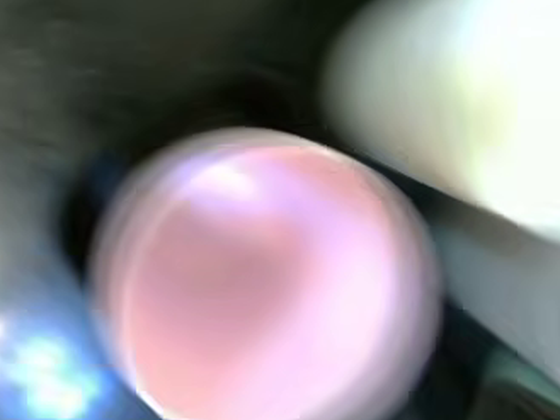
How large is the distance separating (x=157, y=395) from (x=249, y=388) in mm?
26

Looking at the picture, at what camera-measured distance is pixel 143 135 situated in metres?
0.209

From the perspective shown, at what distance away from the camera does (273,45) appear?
0.222 m

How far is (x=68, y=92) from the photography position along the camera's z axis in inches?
7.74

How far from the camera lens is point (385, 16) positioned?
9.22 inches

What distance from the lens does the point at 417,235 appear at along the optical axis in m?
0.256

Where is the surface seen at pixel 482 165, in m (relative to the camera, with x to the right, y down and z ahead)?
(0.055, -0.012, 0.167)

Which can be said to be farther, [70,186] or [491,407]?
[70,186]

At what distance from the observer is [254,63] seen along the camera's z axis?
22.1 cm

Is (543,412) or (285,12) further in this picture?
(285,12)

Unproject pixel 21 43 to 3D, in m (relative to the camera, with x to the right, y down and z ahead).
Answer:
(-0.093, -0.061, 0.188)

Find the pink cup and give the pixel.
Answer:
(262,284)

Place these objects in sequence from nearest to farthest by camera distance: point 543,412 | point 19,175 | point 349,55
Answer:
point 543,412
point 19,175
point 349,55

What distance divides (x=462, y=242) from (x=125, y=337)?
0.175 meters

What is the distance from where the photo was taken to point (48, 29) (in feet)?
0.627

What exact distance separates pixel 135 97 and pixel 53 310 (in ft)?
0.292

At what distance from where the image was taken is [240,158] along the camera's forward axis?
142mm

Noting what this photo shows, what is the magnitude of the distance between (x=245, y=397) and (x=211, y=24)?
0.139m
